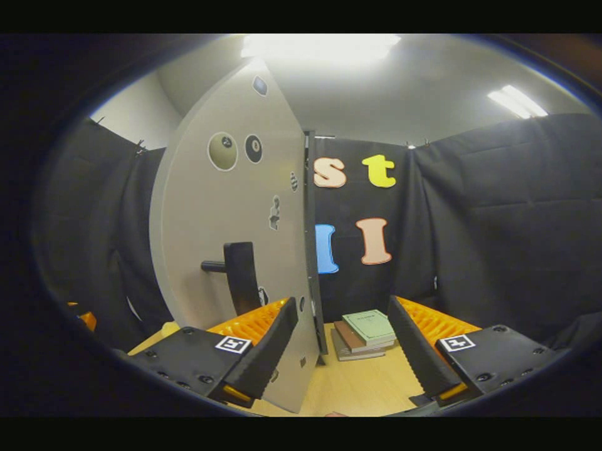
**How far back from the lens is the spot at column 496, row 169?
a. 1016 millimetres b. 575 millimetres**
b

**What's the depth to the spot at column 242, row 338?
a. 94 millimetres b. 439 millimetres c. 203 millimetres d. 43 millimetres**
a

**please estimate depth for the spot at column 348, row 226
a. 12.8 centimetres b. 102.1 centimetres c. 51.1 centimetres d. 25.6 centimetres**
b

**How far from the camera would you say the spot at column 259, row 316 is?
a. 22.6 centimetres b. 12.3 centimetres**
b

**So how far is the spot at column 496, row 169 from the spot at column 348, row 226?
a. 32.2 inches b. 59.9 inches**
a

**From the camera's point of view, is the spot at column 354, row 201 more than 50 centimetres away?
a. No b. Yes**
b

